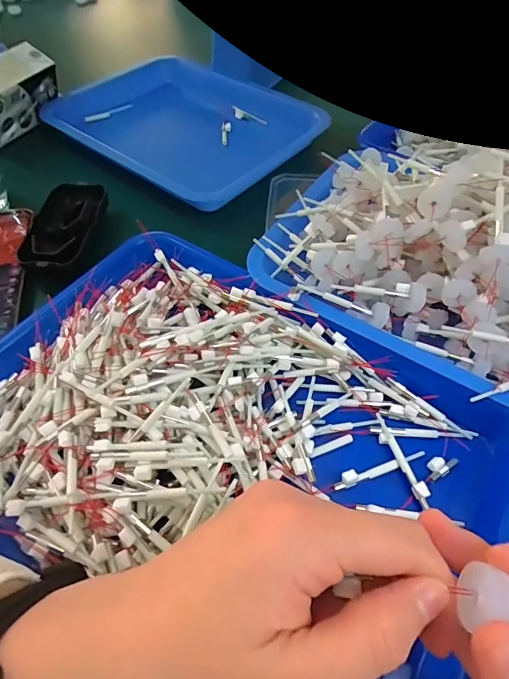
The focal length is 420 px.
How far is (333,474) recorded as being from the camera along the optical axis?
0.26 metres

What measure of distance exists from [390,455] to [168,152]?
1.385 ft

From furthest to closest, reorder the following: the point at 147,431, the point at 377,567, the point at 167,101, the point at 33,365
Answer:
the point at 167,101 → the point at 33,365 → the point at 147,431 → the point at 377,567

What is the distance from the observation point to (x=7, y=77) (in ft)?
1.54

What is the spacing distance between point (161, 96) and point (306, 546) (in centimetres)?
60.9

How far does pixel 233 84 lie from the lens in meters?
0.57

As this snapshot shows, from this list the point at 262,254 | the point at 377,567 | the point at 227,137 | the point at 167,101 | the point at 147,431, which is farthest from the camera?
the point at 167,101

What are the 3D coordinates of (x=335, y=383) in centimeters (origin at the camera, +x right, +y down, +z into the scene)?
(5.7, 3.1, 29.7)

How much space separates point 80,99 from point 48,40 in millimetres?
494

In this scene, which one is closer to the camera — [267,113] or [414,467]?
[414,467]

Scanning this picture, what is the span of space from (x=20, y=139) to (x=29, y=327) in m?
0.33

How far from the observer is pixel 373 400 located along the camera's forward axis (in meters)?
0.29

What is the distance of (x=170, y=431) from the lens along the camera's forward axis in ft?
0.83

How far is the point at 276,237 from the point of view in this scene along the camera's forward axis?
1.161 feet

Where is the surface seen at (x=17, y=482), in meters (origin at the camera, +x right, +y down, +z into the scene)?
(-0.132, 0.080, 0.235)

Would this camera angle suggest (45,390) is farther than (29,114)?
No

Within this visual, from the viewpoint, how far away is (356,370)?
0.30 m

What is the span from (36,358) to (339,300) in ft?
0.68

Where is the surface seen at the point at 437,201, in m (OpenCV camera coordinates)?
(0.122, -0.091, 0.280)

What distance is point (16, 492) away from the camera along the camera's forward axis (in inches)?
9.27

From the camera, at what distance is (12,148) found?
50.0 cm

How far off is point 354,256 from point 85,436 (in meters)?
0.22
